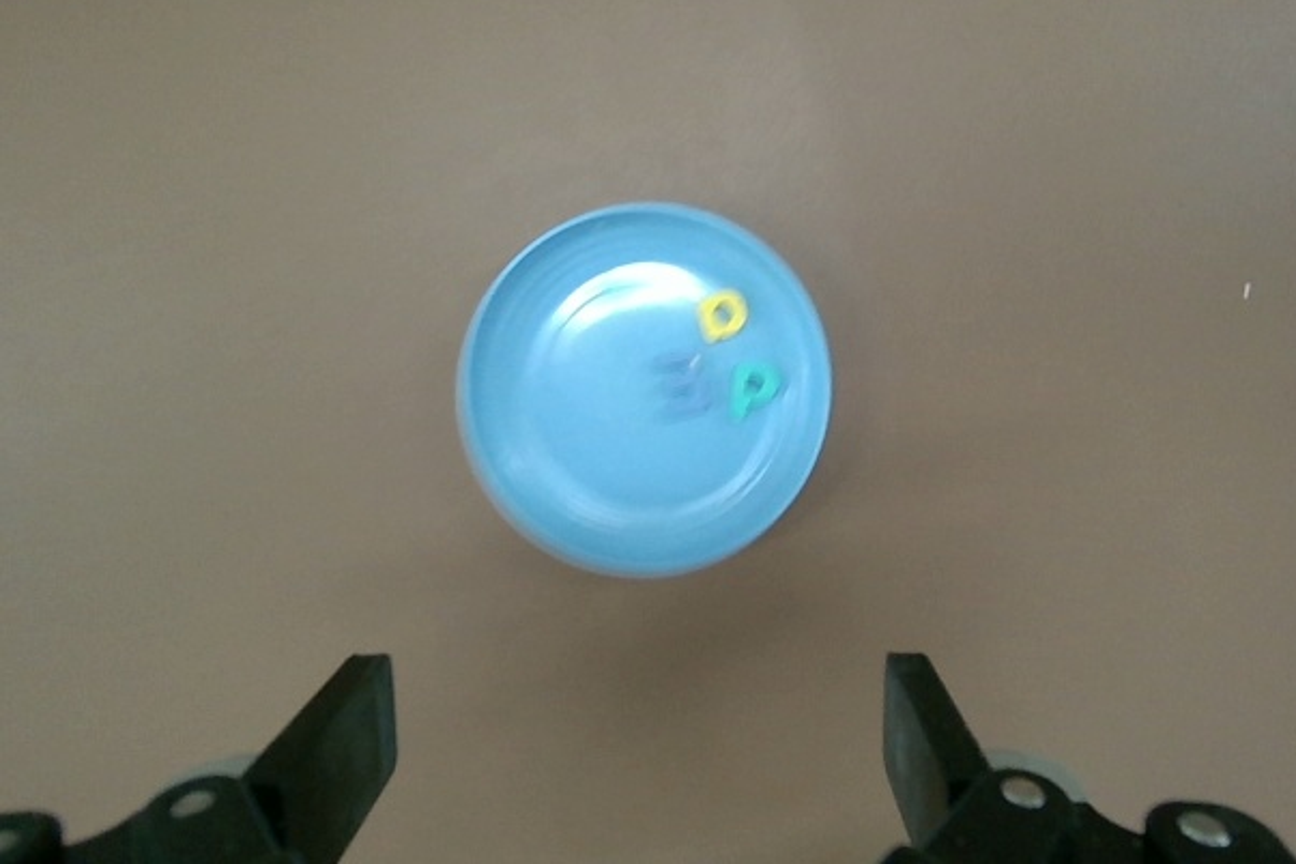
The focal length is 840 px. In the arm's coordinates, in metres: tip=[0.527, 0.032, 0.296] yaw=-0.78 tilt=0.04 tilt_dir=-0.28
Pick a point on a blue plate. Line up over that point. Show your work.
Blue plate: at (648, 364)
Going straight down, the gripper lands at: (659, 433)
Gap right in the image ~ -0.005 m
Gap up in the image ~ 0.038 m
Image right, in the arm's axes = (cos(yaw), sin(yaw)) = (cos(-0.78), sin(-0.78)) = (0.711, -0.703)
Image up, in the arm's axes = (-sin(yaw), cos(yaw)) = (0.703, 0.711)
Move = gap right * image right + gap up * image up = -0.005 * (0.711, -0.703) + 0.038 * (0.703, 0.711) = (0.023, 0.031) m
New position = tip + move = (0.527, 0.032) + (0.023, 0.031) = (0.550, 0.063) m
Distance to move = sqrt(0.023**2 + 0.031**2) = 0.039 m
Lined up already (within 0.02 m)? 0.039 >= 0.02, so no
